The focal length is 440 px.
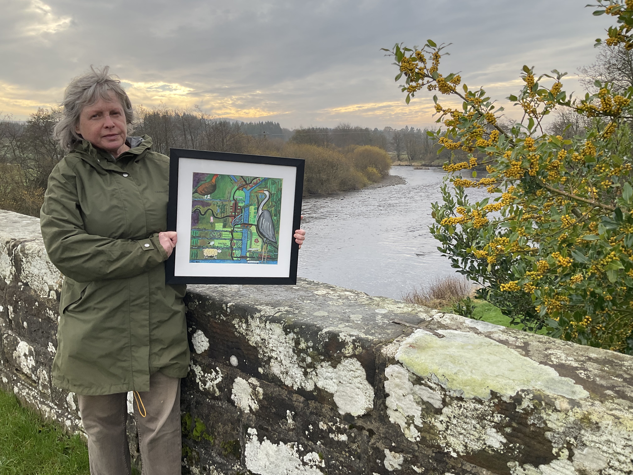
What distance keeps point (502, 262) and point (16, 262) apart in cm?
388

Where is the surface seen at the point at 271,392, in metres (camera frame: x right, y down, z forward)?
(-0.17, 0.59, 1.67)

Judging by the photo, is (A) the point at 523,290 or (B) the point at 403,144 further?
(B) the point at 403,144

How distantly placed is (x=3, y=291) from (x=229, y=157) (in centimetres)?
207

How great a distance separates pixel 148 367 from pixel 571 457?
1.43 metres

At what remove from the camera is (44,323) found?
8.16ft

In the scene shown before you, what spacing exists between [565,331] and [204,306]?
1.63 m

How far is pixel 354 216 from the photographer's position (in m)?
21.2

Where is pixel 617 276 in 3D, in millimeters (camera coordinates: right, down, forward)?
(1195, 154, 1737)

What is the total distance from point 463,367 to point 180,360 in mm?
1149

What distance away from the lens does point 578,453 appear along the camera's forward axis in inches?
40.8

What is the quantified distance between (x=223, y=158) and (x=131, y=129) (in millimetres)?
595

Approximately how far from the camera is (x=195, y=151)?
1688mm

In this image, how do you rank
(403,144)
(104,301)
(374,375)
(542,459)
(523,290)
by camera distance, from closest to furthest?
(542,459) → (374,375) → (104,301) → (523,290) → (403,144)

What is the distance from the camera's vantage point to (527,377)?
3.85 ft

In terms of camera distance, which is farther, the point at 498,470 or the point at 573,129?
the point at 573,129

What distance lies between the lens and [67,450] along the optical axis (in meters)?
2.45

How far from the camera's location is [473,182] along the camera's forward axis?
7.64 feet

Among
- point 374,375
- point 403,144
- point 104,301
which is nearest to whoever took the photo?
point 374,375

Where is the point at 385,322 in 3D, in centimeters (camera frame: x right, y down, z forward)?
(25, 31, 158)

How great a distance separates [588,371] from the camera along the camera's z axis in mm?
1204

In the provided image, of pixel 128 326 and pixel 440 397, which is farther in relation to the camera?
pixel 128 326

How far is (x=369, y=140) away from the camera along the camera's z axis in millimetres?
36781
